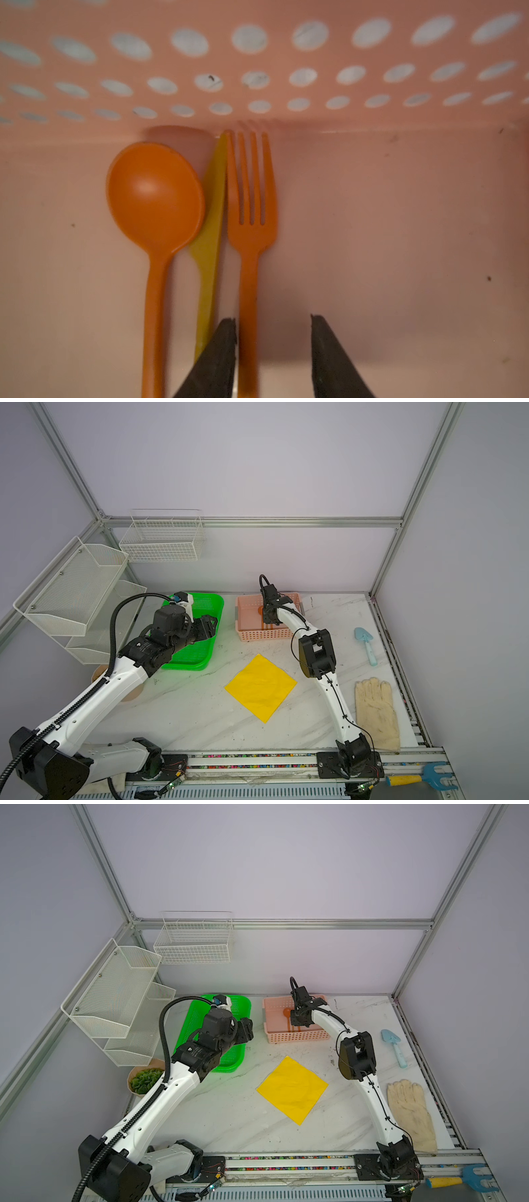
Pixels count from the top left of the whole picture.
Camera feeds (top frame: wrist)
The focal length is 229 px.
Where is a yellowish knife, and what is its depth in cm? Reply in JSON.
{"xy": [211, 211], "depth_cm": 9.8}
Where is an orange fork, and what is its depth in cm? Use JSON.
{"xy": [251, 238], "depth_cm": 9.9}
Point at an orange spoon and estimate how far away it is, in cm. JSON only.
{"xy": [154, 198], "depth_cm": 9.4}
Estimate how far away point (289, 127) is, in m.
0.10
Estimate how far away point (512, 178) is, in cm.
10.0
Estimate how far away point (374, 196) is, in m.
0.10
